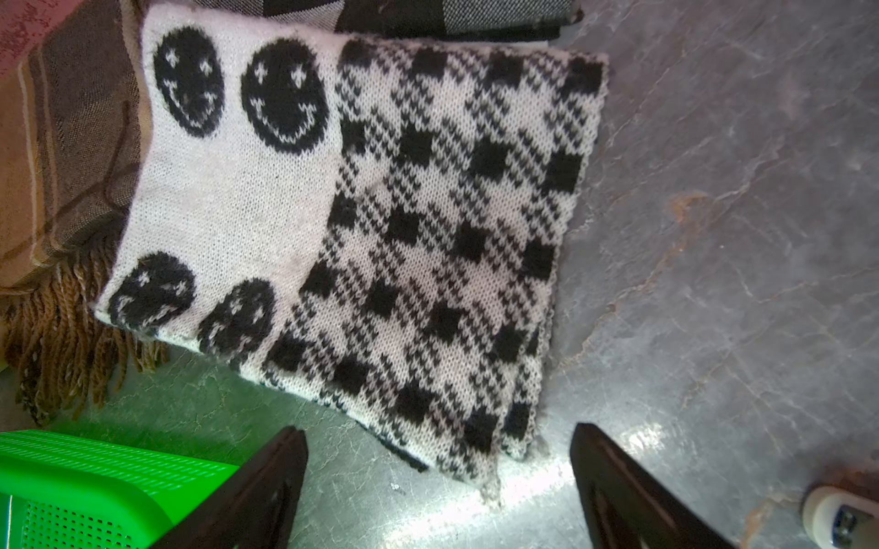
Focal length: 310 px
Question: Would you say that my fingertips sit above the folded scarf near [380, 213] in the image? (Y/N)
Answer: N

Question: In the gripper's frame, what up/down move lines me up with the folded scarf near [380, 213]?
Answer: 36 mm up

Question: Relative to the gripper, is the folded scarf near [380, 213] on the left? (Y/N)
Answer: Y

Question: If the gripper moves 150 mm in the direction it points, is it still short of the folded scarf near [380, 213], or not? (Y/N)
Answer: N

